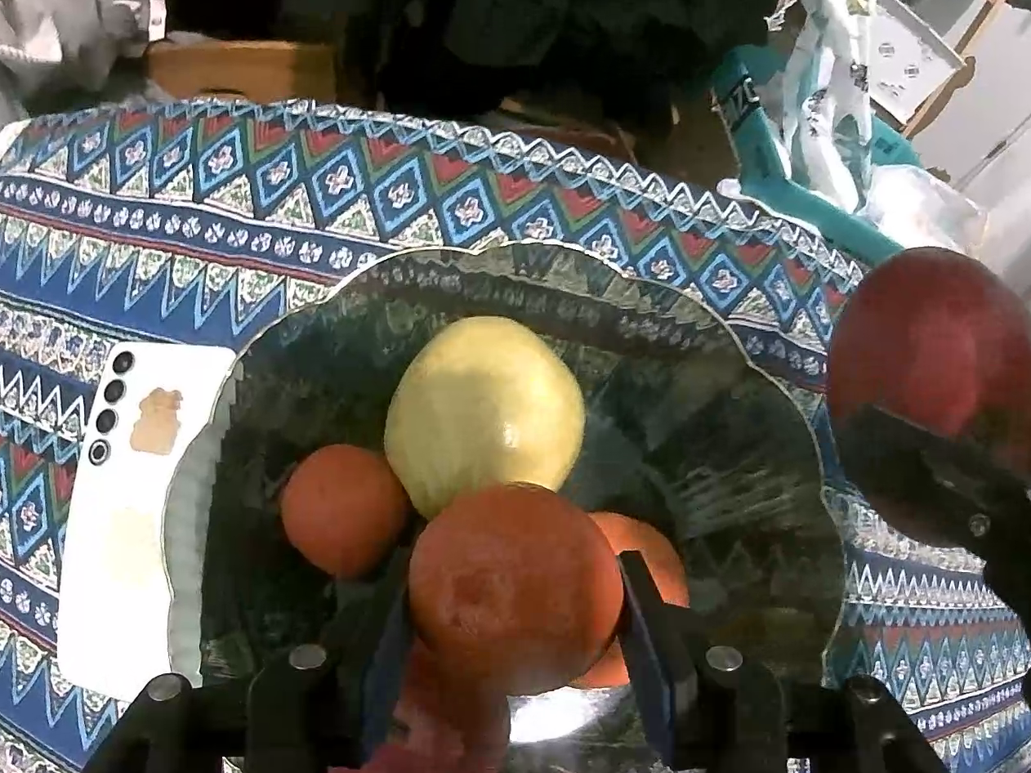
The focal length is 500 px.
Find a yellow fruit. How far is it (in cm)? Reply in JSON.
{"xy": [487, 406], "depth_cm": 15.5}
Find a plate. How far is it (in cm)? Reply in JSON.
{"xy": [696, 446], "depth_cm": 20.3}
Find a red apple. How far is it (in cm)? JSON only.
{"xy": [932, 343], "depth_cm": 7.4}
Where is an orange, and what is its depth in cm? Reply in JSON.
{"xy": [515, 583], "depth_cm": 9.2}
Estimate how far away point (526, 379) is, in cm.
16.1
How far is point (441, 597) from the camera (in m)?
0.09
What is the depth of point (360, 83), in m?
0.56
